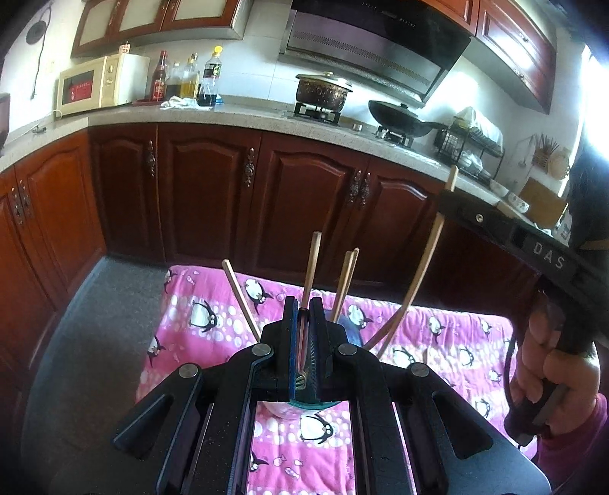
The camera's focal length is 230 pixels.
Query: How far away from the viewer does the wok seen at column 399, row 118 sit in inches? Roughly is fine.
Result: About 33 inches.
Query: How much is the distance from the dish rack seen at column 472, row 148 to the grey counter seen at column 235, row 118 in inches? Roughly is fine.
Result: About 53 inches.
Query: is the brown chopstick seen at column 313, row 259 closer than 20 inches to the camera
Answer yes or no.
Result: Yes.
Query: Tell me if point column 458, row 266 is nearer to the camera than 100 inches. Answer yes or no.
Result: Yes.
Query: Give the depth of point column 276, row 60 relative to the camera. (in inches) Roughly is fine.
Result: About 38 inches.
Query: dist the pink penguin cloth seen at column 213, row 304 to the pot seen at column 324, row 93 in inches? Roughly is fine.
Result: About 34 inches.
